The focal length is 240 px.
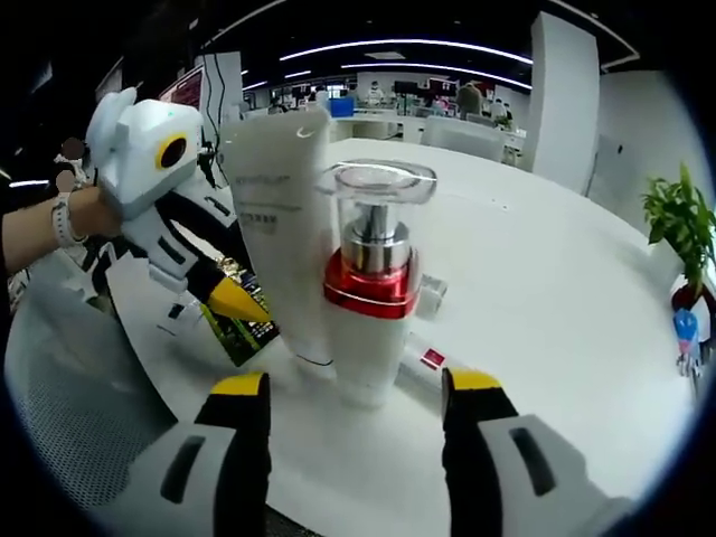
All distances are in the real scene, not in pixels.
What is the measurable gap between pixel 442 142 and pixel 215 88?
3.600 meters

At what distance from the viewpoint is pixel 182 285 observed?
0.124 metres

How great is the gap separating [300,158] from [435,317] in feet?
0.666

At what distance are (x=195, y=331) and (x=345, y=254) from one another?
227 mm

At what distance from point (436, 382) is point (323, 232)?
13.4cm

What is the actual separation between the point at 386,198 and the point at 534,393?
8.80 inches

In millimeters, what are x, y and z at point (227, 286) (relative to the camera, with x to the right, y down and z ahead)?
(-86, 13, 142)

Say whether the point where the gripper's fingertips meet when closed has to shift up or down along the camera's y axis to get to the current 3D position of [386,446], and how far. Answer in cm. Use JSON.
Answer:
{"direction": "down", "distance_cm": 7.6}

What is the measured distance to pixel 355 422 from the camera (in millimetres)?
151

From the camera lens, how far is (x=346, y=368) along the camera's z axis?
0.124 meters

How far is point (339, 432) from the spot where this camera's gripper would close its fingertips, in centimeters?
7.4

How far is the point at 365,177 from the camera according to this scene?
73 mm

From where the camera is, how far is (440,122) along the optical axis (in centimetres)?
97.8

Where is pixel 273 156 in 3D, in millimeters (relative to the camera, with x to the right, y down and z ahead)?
(-31, -43, 79)

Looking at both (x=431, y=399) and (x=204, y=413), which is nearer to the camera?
(x=204, y=413)

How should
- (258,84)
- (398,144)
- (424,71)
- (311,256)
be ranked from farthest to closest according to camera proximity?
(258,84), (424,71), (398,144), (311,256)

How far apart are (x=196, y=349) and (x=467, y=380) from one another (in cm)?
24.3

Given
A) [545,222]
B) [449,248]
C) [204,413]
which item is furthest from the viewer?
[545,222]

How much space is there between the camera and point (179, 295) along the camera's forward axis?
0.830ft

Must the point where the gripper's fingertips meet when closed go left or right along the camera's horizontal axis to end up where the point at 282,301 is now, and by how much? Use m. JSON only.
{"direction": "left", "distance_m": 0.051}

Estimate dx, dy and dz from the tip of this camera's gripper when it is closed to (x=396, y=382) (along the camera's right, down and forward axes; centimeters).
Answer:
(2.3, 3.9, 4.9)

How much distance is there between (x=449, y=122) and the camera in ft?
3.117

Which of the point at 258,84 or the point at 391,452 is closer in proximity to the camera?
the point at 391,452

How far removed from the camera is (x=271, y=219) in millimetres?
95

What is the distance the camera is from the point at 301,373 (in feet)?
0.605

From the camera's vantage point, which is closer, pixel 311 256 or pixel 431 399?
pixel 311 256

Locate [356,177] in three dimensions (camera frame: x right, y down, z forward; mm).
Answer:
(0, -30, 73)
